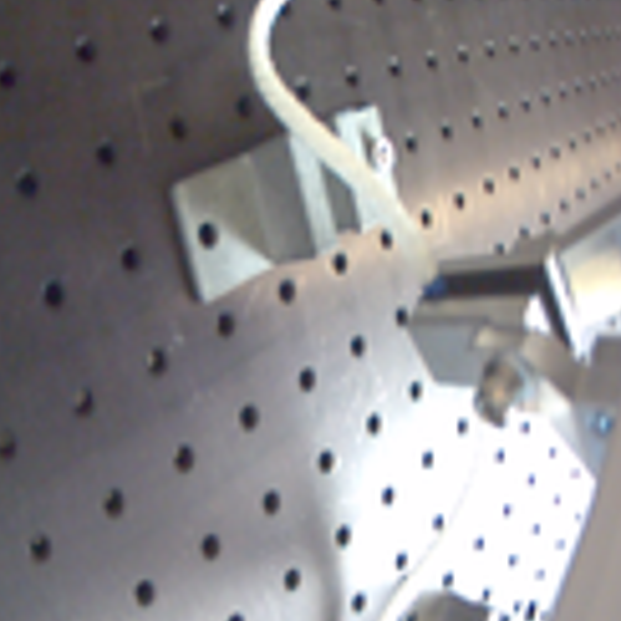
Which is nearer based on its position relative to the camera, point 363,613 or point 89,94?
point 89,94

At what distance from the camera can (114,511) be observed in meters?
0.147

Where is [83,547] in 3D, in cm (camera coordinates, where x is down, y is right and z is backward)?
(5.1, -6.5, -13.9)

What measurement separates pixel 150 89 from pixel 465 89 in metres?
0.149

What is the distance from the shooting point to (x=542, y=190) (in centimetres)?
27.1

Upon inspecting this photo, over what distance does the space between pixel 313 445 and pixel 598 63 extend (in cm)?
29.4

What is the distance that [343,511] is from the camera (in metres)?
0.191

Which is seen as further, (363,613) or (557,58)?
(557,58)

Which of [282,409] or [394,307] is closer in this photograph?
[282,409]

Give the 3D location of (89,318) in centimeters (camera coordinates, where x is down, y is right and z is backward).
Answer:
(0.1, -6.2, -14.1)

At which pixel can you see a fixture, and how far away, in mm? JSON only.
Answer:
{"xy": [257, 206], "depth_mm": 168}

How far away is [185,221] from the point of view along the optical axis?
15.5cm

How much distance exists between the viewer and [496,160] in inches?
9.69

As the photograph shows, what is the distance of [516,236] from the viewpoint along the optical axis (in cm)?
25.4

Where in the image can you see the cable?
(307, 119)

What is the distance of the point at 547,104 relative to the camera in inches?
10.93

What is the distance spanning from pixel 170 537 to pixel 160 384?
36 millimetres

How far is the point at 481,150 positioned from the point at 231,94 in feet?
0.420

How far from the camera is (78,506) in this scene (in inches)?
5.45
